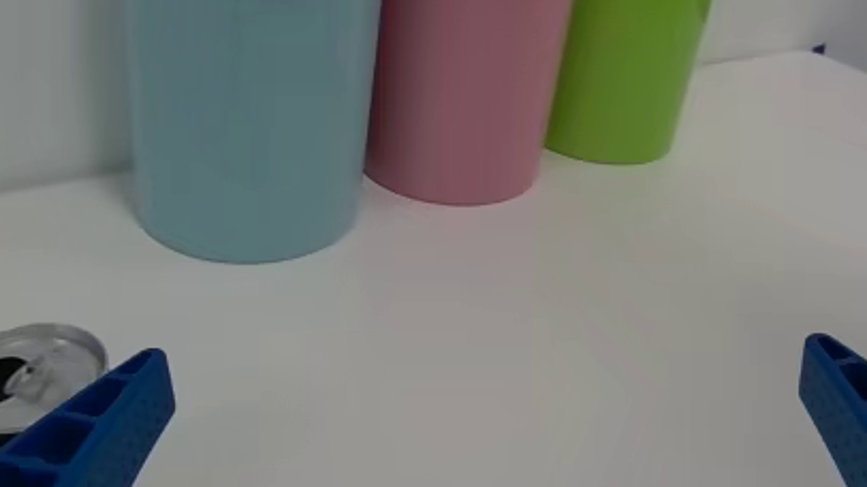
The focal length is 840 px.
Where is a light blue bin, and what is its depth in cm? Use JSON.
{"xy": [253, 24], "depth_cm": 45.9}
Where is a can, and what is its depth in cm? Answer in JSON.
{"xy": [26, 374], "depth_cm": 29.0}
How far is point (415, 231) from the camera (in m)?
0.590
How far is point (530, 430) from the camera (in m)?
0.427
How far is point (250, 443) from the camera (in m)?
0.399
